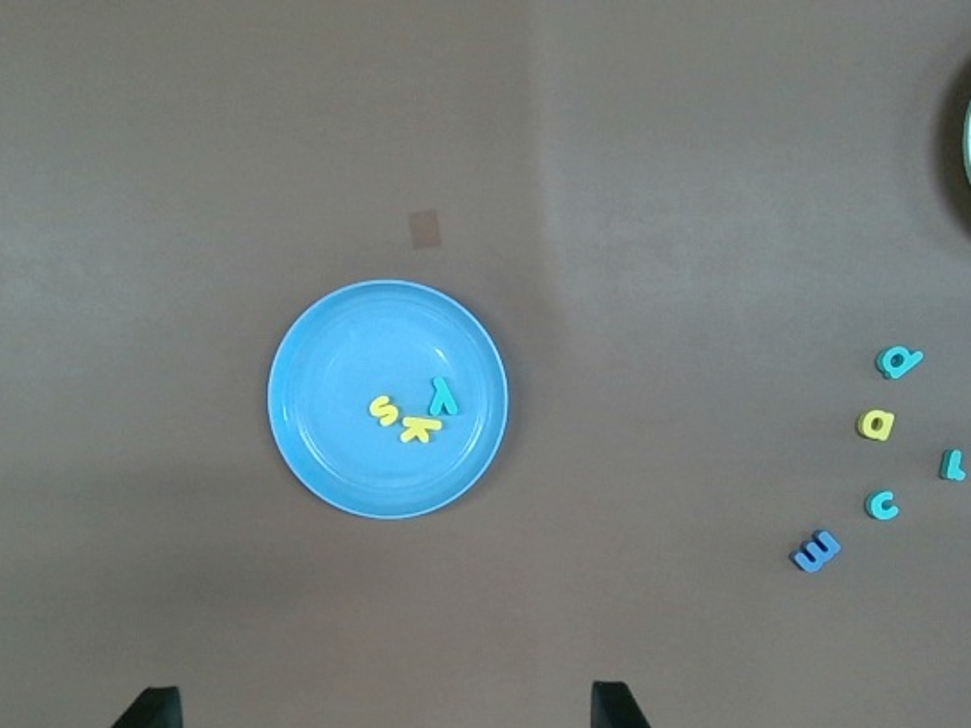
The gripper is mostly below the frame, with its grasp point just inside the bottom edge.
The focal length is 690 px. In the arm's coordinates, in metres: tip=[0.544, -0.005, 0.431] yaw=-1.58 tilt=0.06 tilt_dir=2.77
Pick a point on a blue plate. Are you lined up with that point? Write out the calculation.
Blue plate: pixel (379, 338)
Where the gripper would land: (433, 435)
Error right in the image ≈ -0.044 m
Error up in the image ≈ 0.083 m
Image right, in the arm's axes = (cos(yaw), sin(yaw)) = (cos(-1.58), sin(-1.58)) = (-0.009, -1.000)
Image up, in the arm's axes = (-sin(yaw), cos(yaw)) = (1.000, -0.009)
Move = error right * image right + error up * image up = -0.044 * (-0.009, -1.000) + 0.083 * (1.000, -0.009) = (0.083, 0.043) m
New position = tip + move = (0.544, -0.005) + (0.083, 0.043) = (0.627, 0.038) m
Distance to move = sqrt(0.083^2 + 0.043^2) = 0.093 m
Lined up (within 0.02 m)? 0.093 >= 0.02, so no
